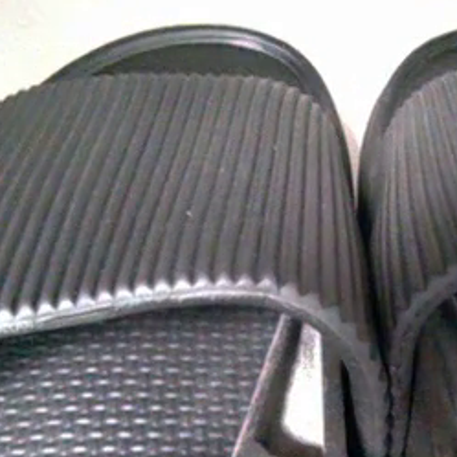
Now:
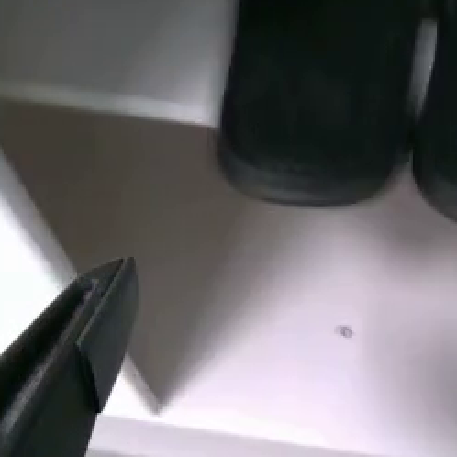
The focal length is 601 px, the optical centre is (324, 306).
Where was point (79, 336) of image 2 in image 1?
on the gripper
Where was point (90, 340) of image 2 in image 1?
on the gripper
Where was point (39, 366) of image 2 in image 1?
on the gripper
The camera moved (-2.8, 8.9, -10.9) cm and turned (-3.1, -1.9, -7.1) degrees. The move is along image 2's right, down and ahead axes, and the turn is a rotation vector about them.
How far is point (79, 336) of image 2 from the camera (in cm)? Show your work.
Same point in image 1: it moves with the camera, so can't triangulate
Depth ≈ 9.7 cm
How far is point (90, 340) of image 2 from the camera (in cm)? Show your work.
Same point in image 1: it moves with the camera, so can't triangulate
Depth ≈ 9.8 cm
